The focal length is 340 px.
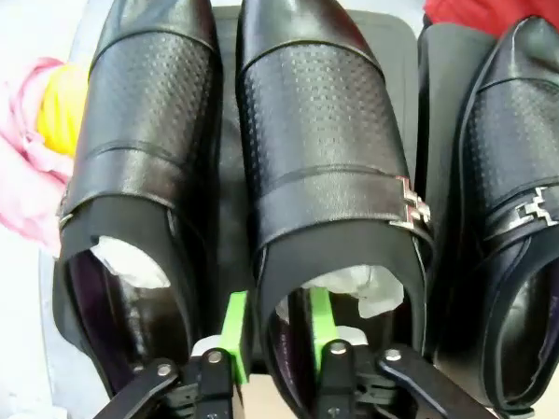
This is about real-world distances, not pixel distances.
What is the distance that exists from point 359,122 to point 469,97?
0.384 feet

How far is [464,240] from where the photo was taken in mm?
186

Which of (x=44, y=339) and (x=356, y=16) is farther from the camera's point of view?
(x=44, y=339)

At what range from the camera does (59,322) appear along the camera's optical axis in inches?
28.84

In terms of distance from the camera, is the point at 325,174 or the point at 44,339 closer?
the point at 325,174

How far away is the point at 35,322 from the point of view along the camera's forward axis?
1155 millimetres

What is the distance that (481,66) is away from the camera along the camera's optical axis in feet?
0.637

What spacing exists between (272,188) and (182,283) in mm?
55

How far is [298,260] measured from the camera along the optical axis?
0.402 feet

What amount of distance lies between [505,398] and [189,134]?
230mm

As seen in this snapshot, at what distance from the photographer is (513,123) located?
165 millimetres

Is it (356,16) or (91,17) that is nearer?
(356,16)

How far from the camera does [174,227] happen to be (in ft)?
0.438

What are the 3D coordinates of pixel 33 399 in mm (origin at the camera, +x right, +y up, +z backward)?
(-1178, -899, -1119)

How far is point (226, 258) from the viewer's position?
0.714 ft

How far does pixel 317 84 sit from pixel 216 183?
93 millimetres

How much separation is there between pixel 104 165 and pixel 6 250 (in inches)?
63.42

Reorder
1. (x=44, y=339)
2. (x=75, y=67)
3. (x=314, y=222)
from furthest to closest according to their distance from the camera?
(x=44, y=339) → (x=75, y=67) → (x=314, y=222)

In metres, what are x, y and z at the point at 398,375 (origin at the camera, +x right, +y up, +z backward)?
(0.034, -0.048, -0.085)

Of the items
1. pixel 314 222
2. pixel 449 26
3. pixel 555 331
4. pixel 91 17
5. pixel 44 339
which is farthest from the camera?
pixel 91 17

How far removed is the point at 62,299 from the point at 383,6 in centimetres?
164.3

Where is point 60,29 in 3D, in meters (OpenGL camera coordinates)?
(-1.103, 0.919, -1.285)

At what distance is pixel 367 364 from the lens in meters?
0.095
